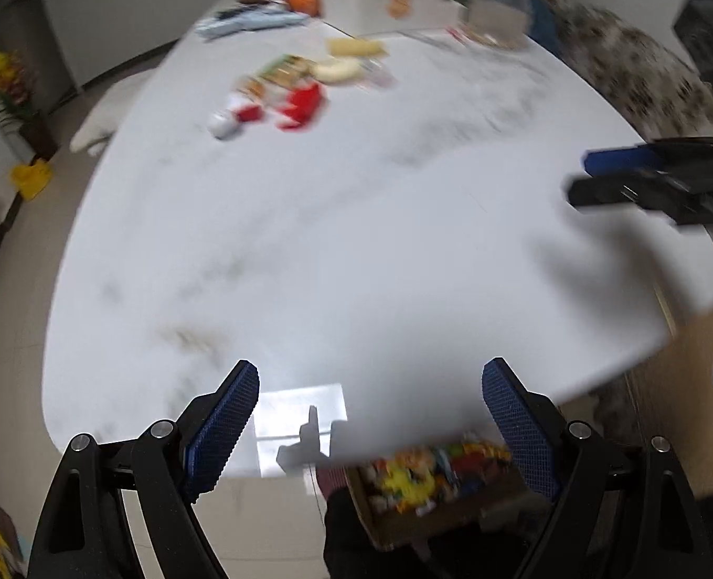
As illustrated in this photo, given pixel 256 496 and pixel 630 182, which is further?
pixel 256 496

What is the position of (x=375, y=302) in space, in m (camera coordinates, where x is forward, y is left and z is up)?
(0.209, -0.012, -0.008)

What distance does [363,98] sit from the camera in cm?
31.9

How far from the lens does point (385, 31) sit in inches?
16.52

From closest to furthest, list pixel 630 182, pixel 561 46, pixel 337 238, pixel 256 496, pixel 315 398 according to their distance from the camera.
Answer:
1. pixel 630 182
2. pixel 315 398
3. pixel 337 238
4. pixel 256 496
5. pixel 561 46

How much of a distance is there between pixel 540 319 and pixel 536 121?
0.861ft

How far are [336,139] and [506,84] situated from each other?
27.8 centimetres

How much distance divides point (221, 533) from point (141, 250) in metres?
0.89

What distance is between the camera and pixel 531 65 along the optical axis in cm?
39.6

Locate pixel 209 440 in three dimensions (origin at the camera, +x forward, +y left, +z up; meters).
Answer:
(0.074, 0.040, -0.041)

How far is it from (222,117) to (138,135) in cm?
16.2

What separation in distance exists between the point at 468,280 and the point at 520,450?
150mm

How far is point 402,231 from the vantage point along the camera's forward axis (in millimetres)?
233

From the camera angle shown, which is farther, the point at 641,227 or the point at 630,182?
the point at 641,227

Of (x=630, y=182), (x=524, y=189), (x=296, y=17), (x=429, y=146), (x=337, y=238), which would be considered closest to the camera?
(x=630, y=182)

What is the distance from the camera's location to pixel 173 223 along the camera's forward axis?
245mm

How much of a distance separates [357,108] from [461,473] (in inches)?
27.74

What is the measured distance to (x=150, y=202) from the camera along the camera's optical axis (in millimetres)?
260

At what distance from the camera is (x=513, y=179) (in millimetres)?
258

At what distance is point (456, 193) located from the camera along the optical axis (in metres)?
0.25

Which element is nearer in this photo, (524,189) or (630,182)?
(630,182)

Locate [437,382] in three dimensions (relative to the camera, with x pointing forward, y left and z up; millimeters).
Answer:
(184, -48, -56)

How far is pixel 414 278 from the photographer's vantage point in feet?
0.71
